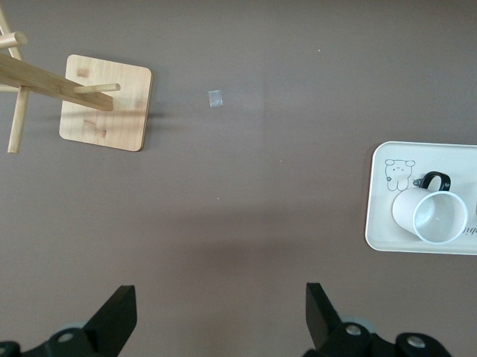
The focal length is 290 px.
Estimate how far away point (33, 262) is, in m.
0.589
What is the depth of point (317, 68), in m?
0.547
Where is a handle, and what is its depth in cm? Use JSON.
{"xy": [428, 178], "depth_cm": 55.2}
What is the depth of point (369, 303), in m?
0.596
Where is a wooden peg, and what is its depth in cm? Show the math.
Location: (22, 100)
Endpoints: (13, 152), (24, 87)
Size in the image = √((24 - 13)² + (152 - 87)²) = 66 px
True size ≈ 7.4 cm
Distance from the camera = focal length × true size / size in the image = 290 × 7.4 / 66 = 32.5 cm
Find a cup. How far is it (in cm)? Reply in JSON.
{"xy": [434, 216], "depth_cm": 57.4}
